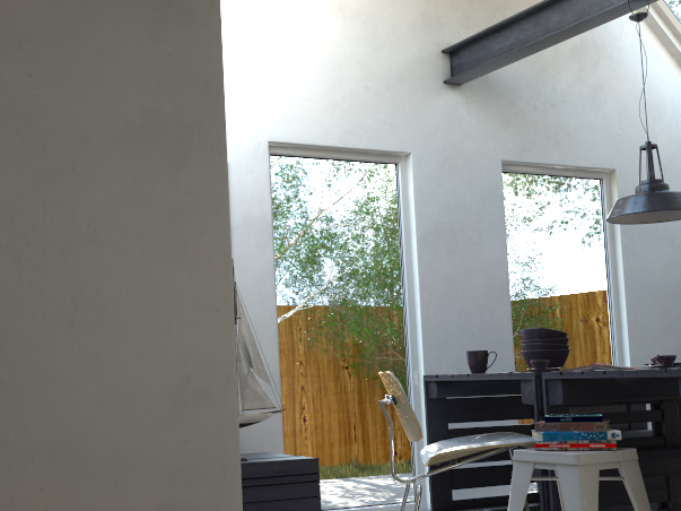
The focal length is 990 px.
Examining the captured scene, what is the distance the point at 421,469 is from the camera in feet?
19.5

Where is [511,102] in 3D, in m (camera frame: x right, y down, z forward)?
(1.07, -0.97, 6.62)

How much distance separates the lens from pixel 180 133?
332 centimetres

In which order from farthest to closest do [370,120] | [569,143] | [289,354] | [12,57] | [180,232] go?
[569,143]
[370,120]
[289,354]
[180,232]
[12,57]

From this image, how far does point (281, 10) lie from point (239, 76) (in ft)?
1.66

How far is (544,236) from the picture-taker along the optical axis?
265 inches

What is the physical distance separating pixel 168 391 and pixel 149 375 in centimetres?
8

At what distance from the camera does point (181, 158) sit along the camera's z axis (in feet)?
10.9

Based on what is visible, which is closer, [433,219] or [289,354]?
[289,354]

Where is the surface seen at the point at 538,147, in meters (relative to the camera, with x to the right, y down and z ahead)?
(1.25, -0.69, 6.70)

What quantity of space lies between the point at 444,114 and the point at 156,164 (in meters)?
3.34

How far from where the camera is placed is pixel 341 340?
19.0 feet

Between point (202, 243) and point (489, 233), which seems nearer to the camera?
point (202, 243)

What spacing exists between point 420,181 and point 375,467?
5.69ft

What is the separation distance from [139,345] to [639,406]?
3.55 meters

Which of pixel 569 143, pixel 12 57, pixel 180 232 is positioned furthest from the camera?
pixel 569 143

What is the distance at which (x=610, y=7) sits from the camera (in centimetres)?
526

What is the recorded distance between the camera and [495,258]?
638cm

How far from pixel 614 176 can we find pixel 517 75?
39.6 inches

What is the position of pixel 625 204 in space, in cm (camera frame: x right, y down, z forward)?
(133, -24, 500)

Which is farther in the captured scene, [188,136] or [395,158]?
[395,158]

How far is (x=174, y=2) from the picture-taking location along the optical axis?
3.37m

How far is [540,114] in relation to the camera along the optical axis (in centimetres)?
674
